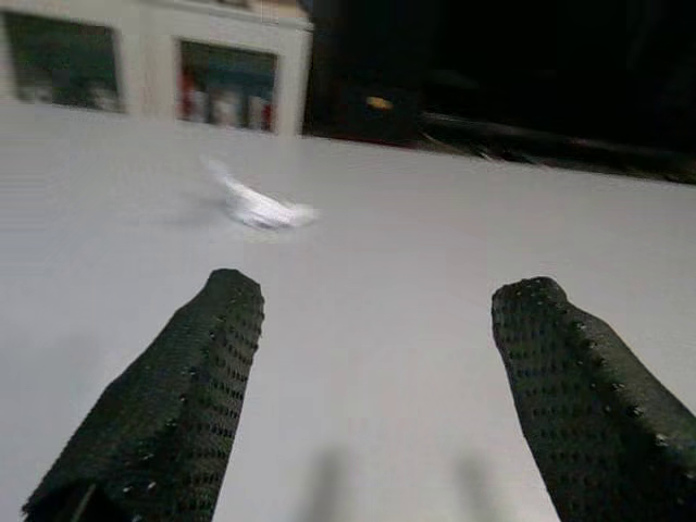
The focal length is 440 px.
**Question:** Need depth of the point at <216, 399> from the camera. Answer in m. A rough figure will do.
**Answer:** 0.07 m.

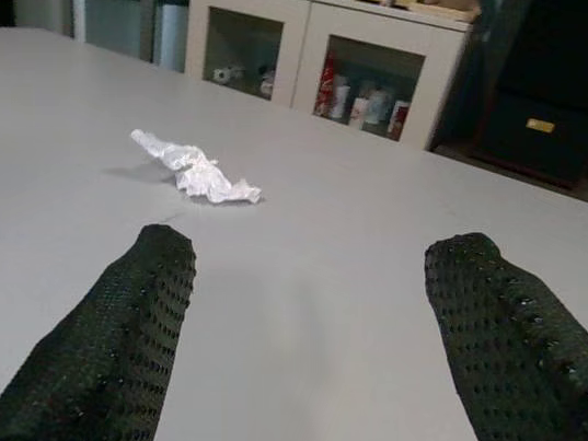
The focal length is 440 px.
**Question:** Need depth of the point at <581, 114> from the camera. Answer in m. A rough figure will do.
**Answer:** 0.90 m.

